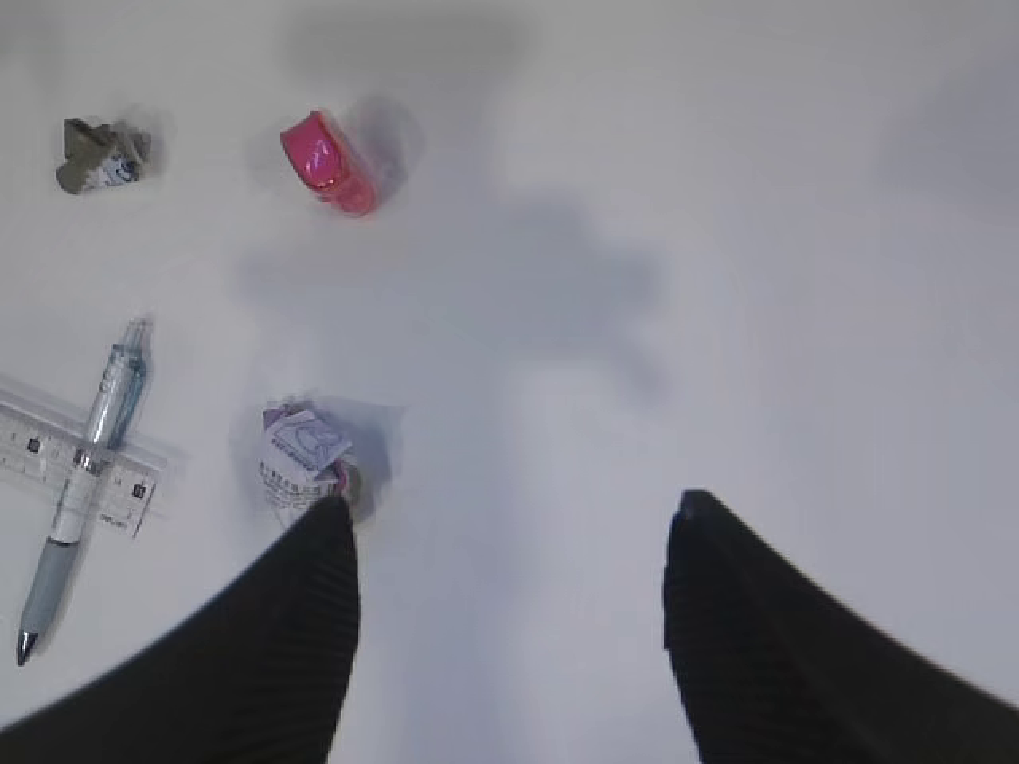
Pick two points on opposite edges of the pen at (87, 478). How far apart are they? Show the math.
True span ≈ 15.1 cm
Edges: (22, 664), (144, 320)
Span in pixels = √((144 - 22)² + (664 - 320)²) = 365 px
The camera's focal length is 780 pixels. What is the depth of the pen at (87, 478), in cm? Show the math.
Distance = focal length · true span / span in pixels = 780 · 15.1 / 365 = 32.3 cm
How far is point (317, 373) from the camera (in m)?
0.325
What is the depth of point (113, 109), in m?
0.341
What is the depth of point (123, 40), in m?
0.342
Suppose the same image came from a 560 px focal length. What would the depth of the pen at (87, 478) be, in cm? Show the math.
Distance = focal length · true span / span in pixels = 560 · 15.1 / 365 = 23.2 cm
